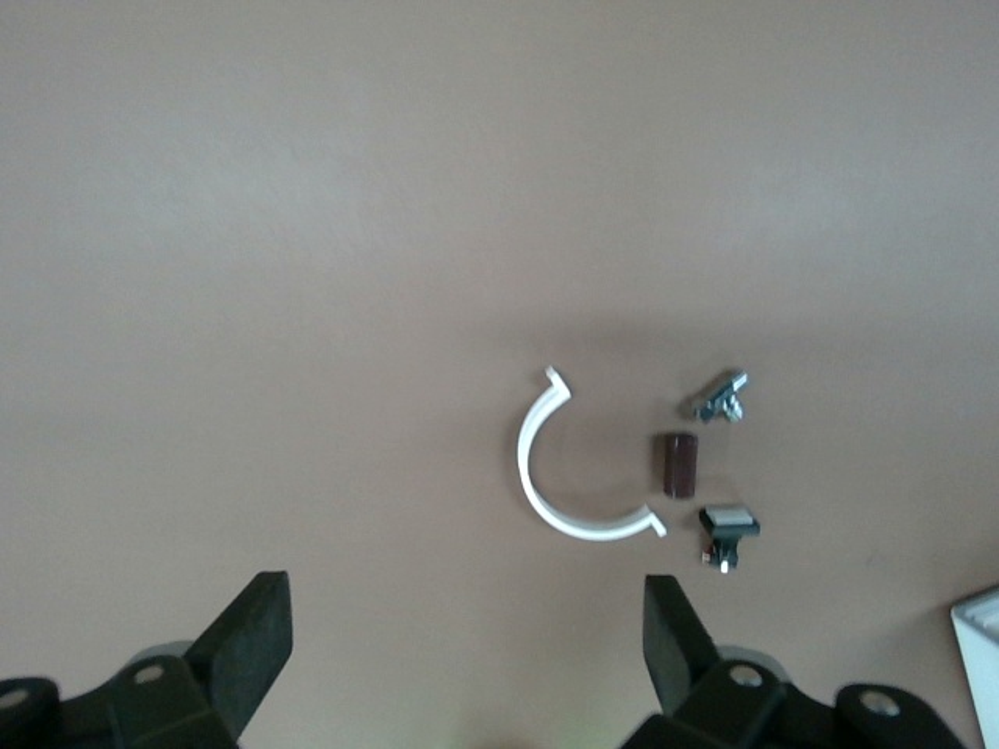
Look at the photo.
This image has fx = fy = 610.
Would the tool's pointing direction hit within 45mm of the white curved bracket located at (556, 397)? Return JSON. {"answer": false}
